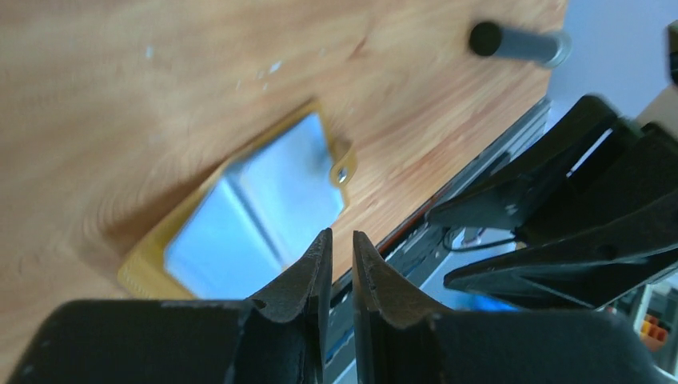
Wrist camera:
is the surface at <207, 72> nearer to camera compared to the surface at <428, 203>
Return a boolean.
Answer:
true
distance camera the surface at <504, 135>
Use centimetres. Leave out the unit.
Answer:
56.4
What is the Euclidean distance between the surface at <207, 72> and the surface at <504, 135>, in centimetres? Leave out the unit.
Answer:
51.0
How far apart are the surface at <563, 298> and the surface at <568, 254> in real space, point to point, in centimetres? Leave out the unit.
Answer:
4.6
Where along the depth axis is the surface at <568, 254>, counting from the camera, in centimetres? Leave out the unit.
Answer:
17.3
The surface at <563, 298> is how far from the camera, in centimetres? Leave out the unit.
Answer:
20.3
